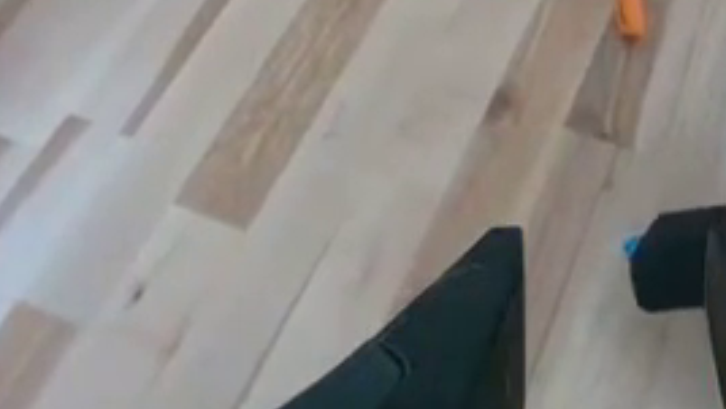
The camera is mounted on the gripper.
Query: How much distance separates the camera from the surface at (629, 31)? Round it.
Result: about 0.48 m
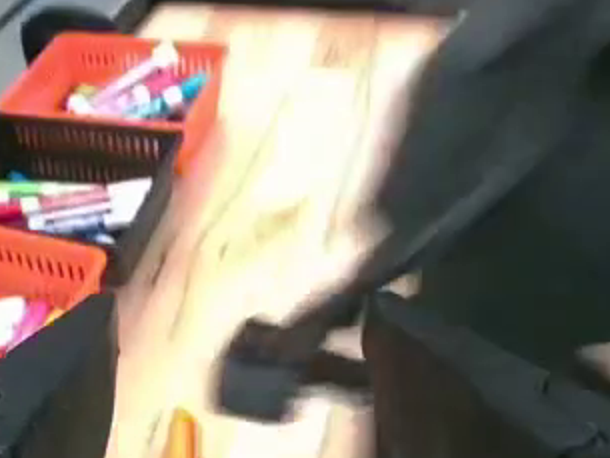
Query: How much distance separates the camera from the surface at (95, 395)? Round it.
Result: about 0.08 m
